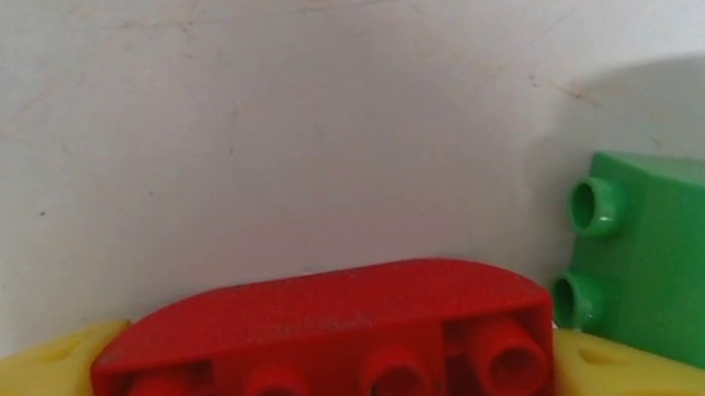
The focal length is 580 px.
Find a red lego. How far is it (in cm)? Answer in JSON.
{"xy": [390, 380], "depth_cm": 7.6}
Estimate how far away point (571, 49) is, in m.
0.090
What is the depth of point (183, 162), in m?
0.088
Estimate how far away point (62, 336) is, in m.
0.087
